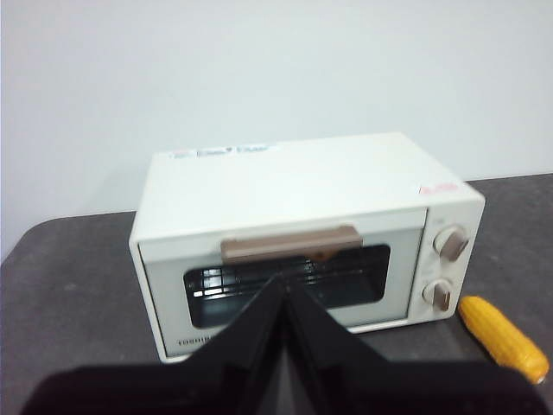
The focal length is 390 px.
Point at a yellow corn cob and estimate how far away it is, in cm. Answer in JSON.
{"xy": [511, 349], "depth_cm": 44.4}
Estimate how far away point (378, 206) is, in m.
0.394
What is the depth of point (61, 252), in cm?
67.3
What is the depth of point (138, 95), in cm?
69.1
